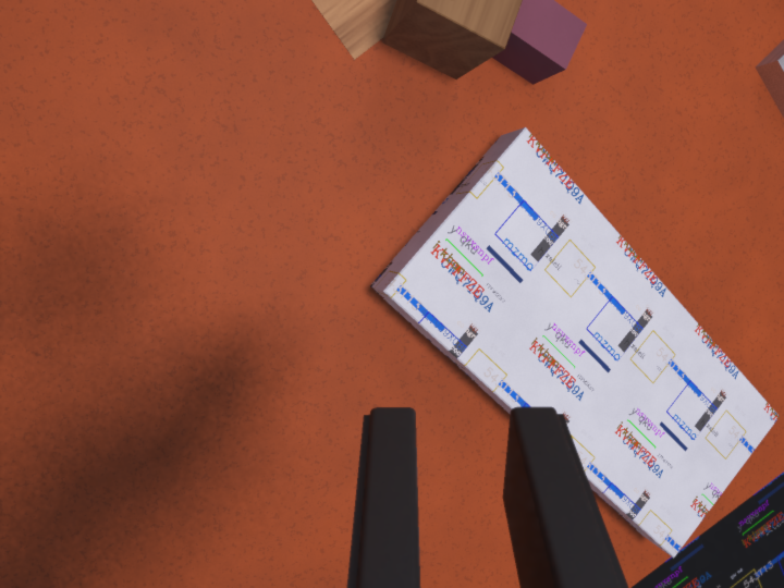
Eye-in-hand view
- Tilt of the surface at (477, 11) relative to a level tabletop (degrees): 0
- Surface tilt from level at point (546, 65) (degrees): 90
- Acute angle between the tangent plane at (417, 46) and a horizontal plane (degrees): 90
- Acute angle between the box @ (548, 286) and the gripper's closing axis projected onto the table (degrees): 43
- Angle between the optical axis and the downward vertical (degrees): 17
